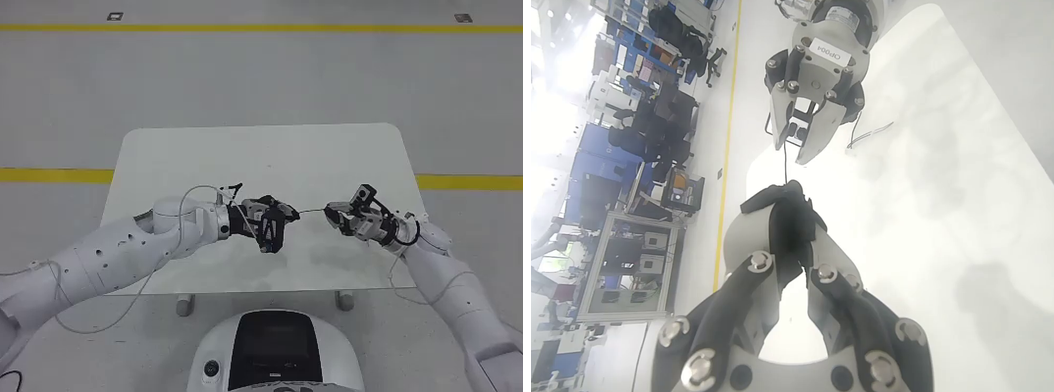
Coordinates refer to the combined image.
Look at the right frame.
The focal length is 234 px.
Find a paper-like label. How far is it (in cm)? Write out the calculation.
Pixel: (829, 51)
Edge pixels: (810, 43), (848, 61)
Apparent size = √((848 − 810)² + (61 − 43)²) = 42 px
Physical size ≈ 3.8 cm
Depth = focal length × physical size / apparent size = 234 × 3.8 / 42 = 21.2 cm
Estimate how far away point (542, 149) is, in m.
5.215
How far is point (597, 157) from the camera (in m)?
4.891
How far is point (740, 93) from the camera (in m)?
2.970
